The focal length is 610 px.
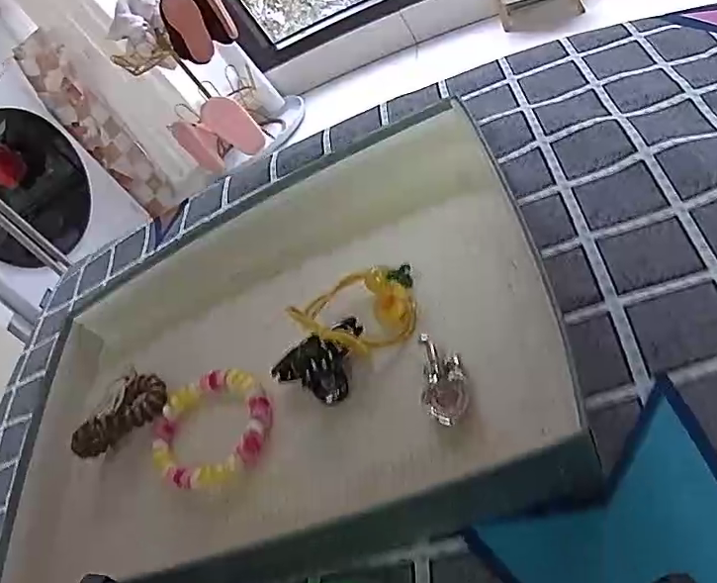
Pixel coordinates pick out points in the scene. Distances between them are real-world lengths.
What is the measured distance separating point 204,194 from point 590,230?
12.19 inches

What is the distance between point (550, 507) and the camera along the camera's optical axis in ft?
0.575

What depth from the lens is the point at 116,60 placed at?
1.703m

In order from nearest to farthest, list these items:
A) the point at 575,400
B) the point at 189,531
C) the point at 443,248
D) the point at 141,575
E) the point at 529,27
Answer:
1. the point at 575,400
2. the point at 141,575
3. the point at 189,531
4. the point at 443,248
5. the point at 529,27

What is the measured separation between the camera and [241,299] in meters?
0.335

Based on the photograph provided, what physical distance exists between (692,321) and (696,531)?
7.7cm

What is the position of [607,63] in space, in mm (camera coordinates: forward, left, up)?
(320, -142, 139)

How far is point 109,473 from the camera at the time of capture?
0.982 feet

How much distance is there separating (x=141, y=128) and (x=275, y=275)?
1.769 meters

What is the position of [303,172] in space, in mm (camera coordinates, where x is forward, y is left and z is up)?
(331, 30, 66)

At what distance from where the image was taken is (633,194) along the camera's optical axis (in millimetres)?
246

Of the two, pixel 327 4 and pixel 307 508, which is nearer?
pixel 307 508

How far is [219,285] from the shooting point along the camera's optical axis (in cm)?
35.5

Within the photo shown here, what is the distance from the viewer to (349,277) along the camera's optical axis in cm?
28.5

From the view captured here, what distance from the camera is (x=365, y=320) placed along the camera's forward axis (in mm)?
273

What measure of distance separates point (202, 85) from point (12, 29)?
2.398 feet

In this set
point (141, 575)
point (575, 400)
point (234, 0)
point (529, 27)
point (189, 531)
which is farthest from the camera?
point (234, 0)

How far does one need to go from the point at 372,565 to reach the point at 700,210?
0.625ft

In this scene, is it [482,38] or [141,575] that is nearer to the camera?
[141,575]

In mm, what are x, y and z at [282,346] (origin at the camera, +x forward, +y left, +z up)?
(289, 36, -26)

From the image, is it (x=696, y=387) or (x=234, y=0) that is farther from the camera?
(x=234, y=0)

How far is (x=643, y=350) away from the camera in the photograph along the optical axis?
195 millimetres

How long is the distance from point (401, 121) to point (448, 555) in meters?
0.219
